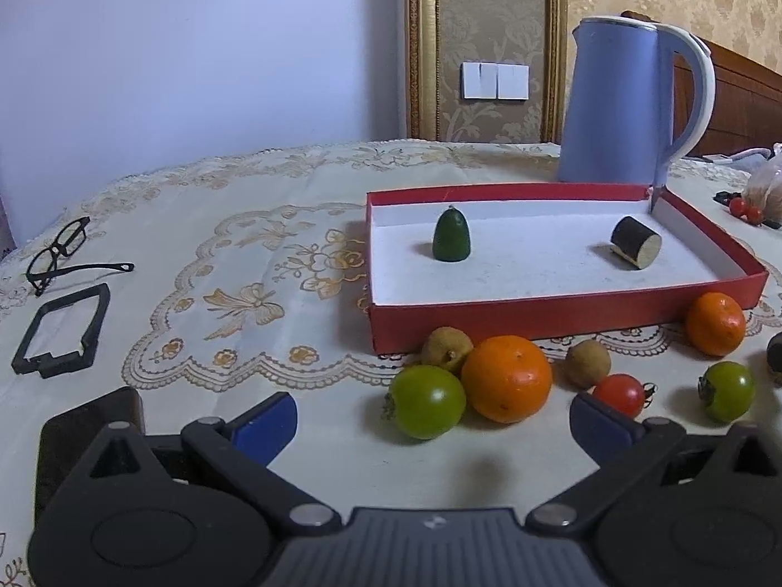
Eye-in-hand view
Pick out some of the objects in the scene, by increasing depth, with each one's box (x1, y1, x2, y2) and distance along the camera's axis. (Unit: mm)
- green tomato: [698, 361, 755, 424]; 174 mm
- green tomato: [387, 365, 466, 440]; 177 mm
- red cherry tomato: [592, 373, 646, 418]; 184 mm
- black cylindrical piece: [610, 216, 662, 269]; 310 mm
- dark green avocado: [432, 206, 471, 262]; 320 mm
- red and white box: [366, 183, 768, 355]; 324 mm
- blue electric kettle: [558, 16, 715, 187]; 426 mm
- red cherry tomato: [745, 206, 764, 226]; 428 mm

